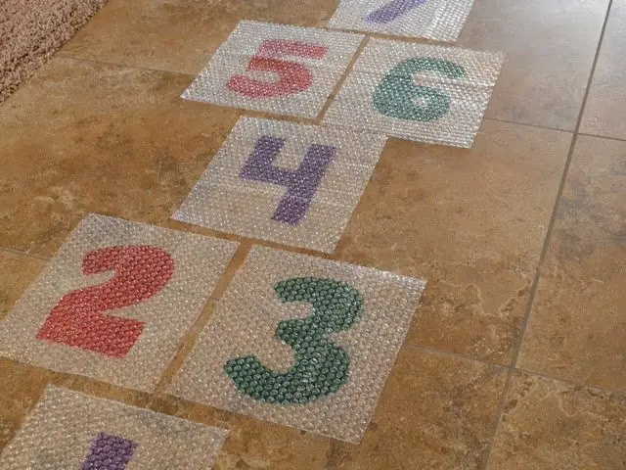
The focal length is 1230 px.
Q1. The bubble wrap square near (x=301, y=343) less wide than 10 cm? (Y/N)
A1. N.

